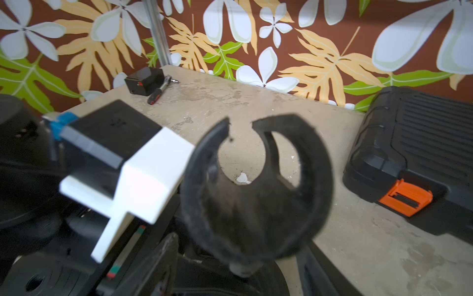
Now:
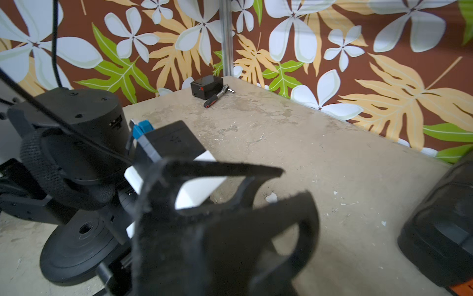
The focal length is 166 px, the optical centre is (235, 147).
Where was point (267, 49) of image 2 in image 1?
[203, 32]
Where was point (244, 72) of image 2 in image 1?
[183, 59]
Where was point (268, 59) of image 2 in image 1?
[206, 42]
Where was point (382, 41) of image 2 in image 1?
[304, 16]
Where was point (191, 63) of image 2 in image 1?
[119, 56]
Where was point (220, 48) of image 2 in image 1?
[150, 35]
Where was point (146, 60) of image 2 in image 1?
[54, 58]
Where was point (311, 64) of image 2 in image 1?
[249, 44]
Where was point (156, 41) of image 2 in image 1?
[62, 33]
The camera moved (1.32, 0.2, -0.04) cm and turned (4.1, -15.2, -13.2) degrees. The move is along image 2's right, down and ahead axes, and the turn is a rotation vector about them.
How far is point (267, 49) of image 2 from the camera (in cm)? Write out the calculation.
Match in image 1: (203, 32)
Lens distortion: small, but non-square pixels can throw off triangulation
Depth by eye ≈ 62.0 cm
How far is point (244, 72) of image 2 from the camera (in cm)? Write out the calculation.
Match in image 1: (183, 59)
Lens distortion: small, but non-square pixels can throw off triangulation
Depth by eye ≈ 76.2 cm
